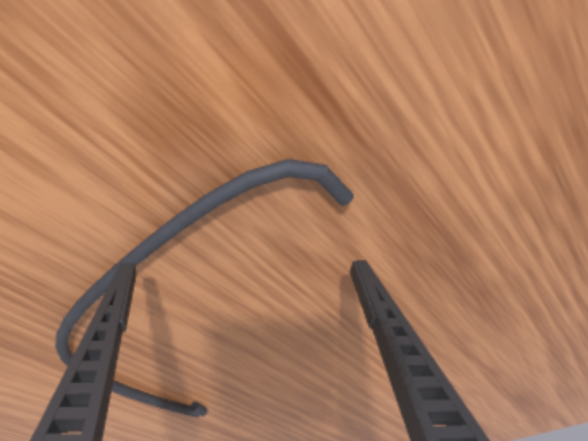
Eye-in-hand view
the point at (x=435, y=88) further from lens than the point at (x=193, y=436)
[a] No
[b] Yes
[a]
How far does the point at (x=212, y=0) sit from the point at (x=504, y=403)?
[a] 59.6 centimeters
[b] 264.7 centimeters
[c] 125.6 centimeters
[d] 28.3 centimeters
[d]
Tell me how far into the scene the point at (x=212, y=0) sits, measured from the camera.
[a] 5.3 centimeters
[b] 9.1 centimeters
[c] 27.1 centimeters
[d] 15.7 centimeters
[b]
So how far away from us is the point at (x=409, y=217) in this picture?
[a] 34.5 centimeters
[b] 14.9 centimeters
[c] 22.7 centimeters
[d] 9.8 centimeters
[b]
